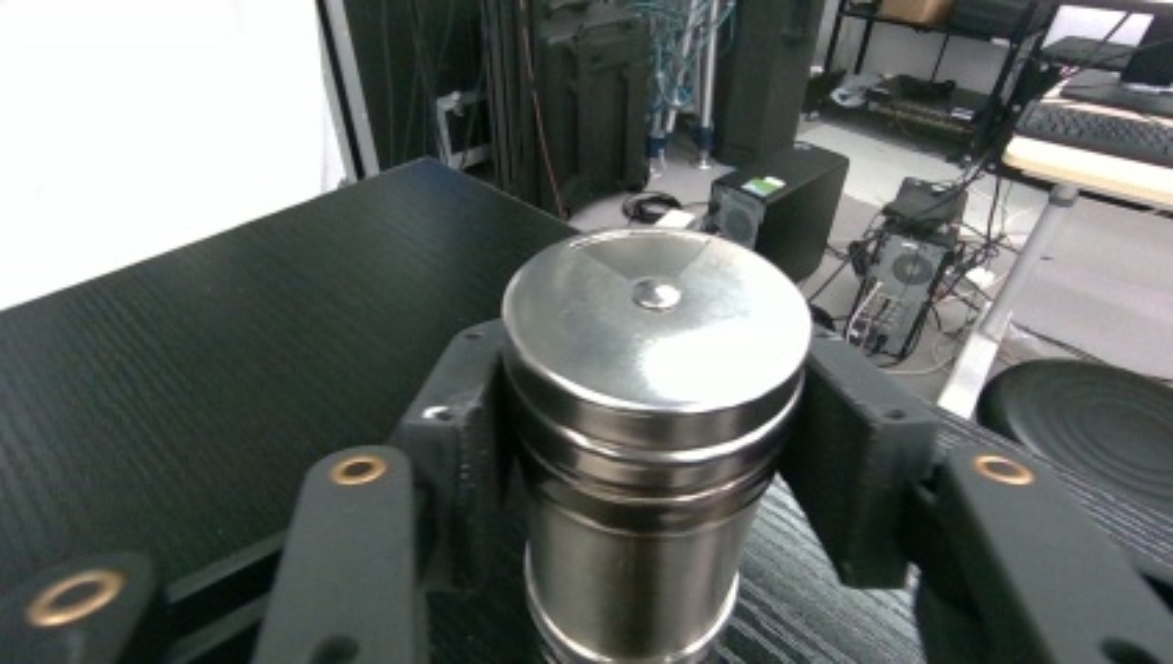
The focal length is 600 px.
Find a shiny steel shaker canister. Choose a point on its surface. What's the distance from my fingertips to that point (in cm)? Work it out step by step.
Where the fingertips would meet: pixel (633, 365), depth ≈ 11.2 cm
Shiny steel shaker canister: pixel (657, 322), depth ≈ 7.6 cm
Ahead = object depth − fingertip depth = 7.6 − 11.2 = -3.6 cm
Right of the fingertips ≈ 0.0 cm
Down from the fingertips ≈ -0.8 cm
Distance = √(ahead² + right² + down²) = √((-3.6)² + 0.0² + (-0.8)²) = 3.7 cm
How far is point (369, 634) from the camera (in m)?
0.047
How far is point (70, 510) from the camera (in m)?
0.144
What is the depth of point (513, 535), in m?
0.130
